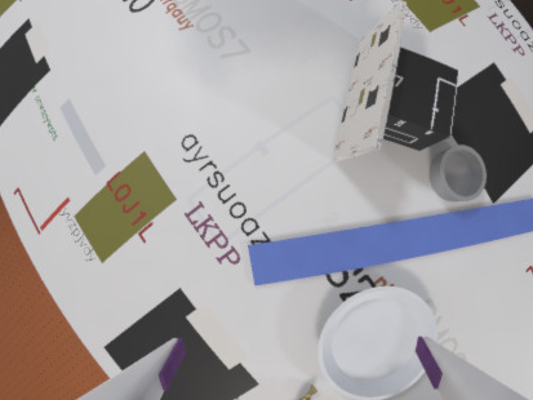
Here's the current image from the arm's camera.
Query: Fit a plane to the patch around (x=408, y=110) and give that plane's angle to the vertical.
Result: 90°.
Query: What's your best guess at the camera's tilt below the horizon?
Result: 86°.
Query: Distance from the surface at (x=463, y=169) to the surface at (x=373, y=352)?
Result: 178 millimeters.
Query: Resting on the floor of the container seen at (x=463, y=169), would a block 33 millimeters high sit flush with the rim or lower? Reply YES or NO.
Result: NO.
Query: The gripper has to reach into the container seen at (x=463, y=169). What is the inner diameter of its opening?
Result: 39 millimeters.
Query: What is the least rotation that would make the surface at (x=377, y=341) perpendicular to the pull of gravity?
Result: 0°.
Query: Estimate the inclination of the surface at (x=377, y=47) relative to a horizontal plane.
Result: 78°.
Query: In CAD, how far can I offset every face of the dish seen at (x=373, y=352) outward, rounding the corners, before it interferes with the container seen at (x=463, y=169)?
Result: 83 millimeters.
